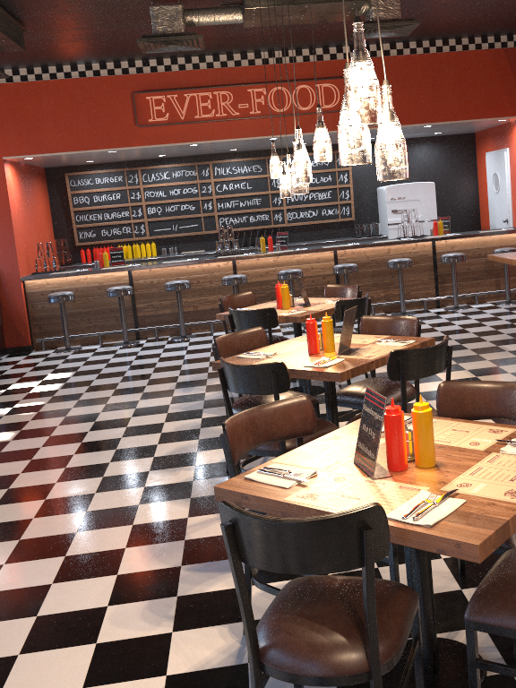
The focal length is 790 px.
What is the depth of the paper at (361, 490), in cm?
241.1
